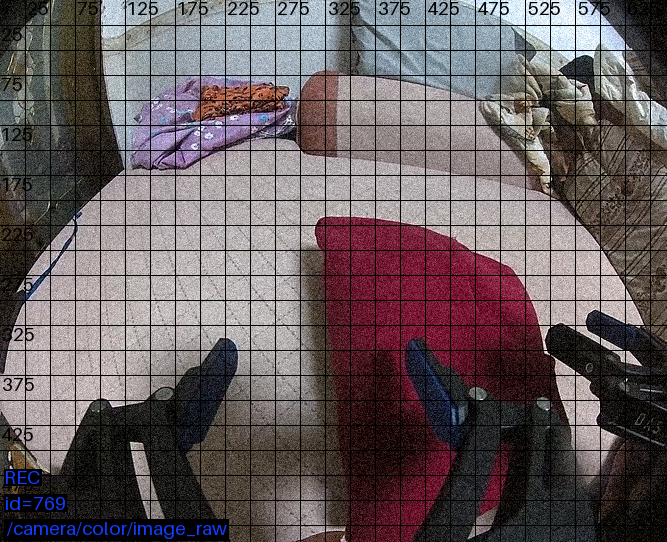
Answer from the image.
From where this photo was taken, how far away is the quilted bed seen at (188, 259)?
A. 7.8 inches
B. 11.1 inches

B.

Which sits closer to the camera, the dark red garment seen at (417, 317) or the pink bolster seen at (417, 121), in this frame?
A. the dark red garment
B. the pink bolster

A.

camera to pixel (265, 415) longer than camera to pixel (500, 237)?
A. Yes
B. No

B.

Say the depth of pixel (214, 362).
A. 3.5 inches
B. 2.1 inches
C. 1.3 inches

A.

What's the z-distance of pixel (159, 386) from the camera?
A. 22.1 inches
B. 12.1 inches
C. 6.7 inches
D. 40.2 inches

C.

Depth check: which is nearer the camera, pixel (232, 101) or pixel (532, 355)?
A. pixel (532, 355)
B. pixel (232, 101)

A.

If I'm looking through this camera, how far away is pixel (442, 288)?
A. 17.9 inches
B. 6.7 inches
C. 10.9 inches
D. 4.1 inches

B.

